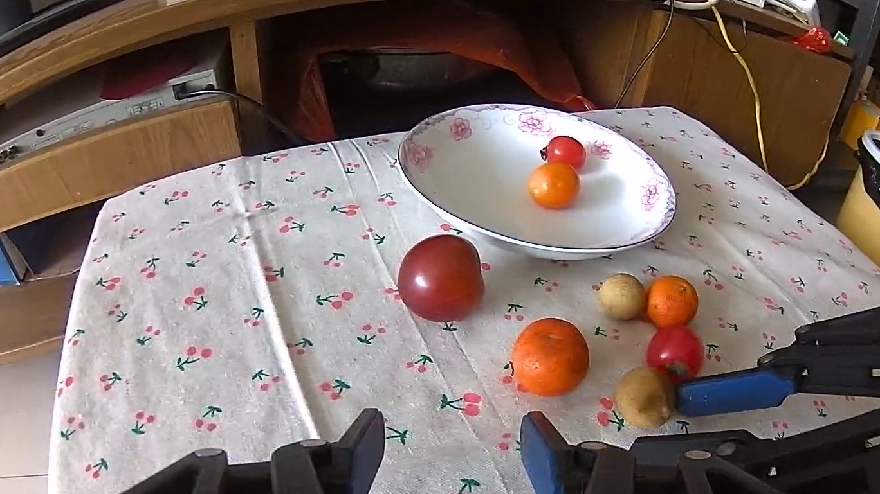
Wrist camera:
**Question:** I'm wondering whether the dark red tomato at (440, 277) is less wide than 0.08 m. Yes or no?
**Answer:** yes

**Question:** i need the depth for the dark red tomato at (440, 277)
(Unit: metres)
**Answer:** Its depth is about 0.216 m.

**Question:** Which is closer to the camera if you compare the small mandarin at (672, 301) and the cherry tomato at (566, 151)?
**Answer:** Closer: the small mandarin

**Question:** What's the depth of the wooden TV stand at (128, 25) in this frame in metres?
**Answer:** About 0.226 m.

